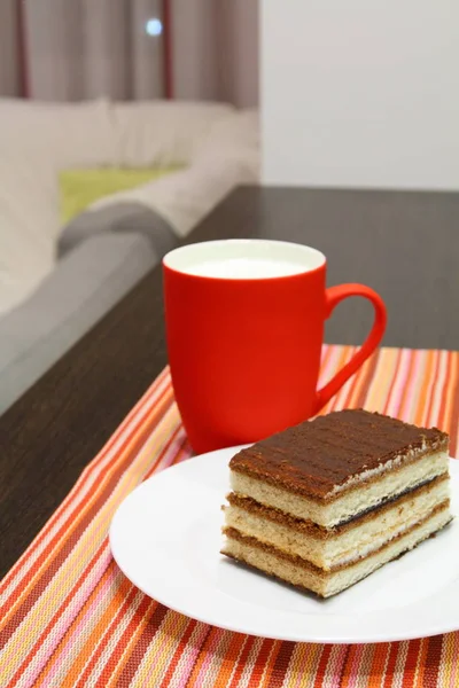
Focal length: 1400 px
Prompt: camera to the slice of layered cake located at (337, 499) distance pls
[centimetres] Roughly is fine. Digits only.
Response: 63

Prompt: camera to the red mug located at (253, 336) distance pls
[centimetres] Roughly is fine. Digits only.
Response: 75

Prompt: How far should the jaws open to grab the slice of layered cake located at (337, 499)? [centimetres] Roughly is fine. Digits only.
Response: 8

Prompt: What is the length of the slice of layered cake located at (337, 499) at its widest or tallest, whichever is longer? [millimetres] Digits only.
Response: 109

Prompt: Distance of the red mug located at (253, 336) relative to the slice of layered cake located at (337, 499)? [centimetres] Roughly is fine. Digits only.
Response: 14

